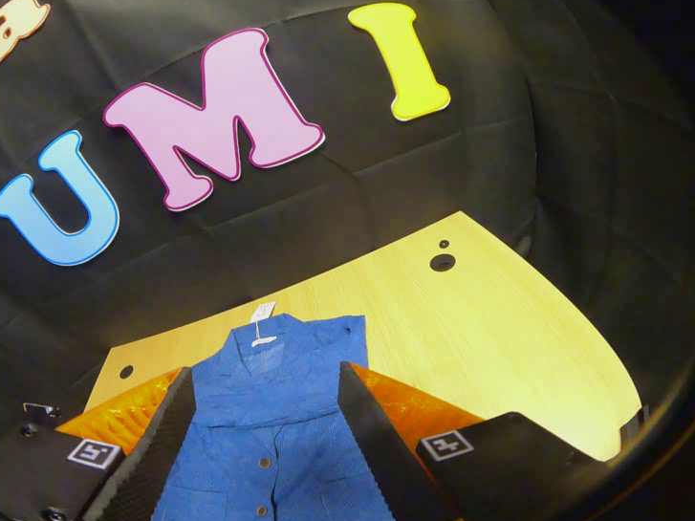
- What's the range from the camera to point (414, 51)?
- about 50.4cm
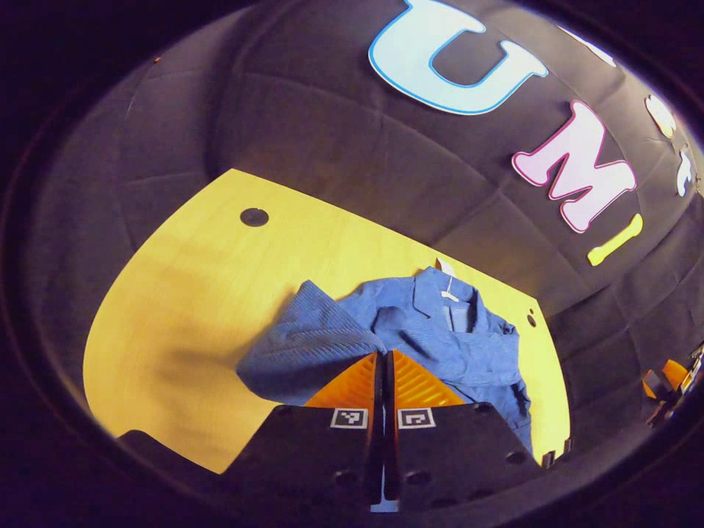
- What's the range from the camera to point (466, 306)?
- about 48.7cm
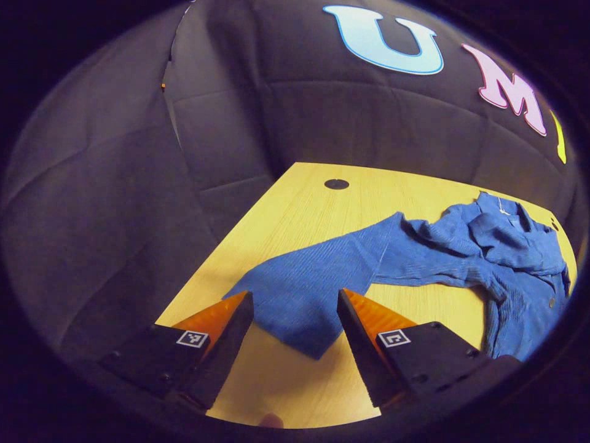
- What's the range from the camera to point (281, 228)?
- about 31.9cm
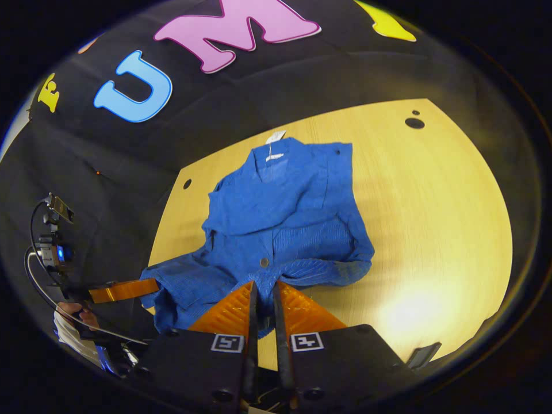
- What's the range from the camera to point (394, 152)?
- about 34.6cm
